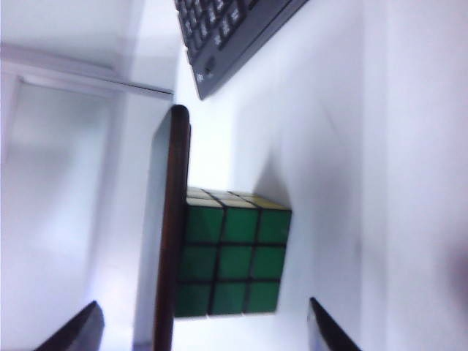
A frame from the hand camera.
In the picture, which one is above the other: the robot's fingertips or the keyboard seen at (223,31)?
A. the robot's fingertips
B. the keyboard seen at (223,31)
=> B. the keyboard seen at (223,31)
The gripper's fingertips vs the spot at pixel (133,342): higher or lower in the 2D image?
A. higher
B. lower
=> A. higher
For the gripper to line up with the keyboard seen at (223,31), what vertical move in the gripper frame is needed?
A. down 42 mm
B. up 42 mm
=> B. up 42 mm
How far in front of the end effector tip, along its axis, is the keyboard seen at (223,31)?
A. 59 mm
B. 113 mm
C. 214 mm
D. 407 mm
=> C. 214 mm
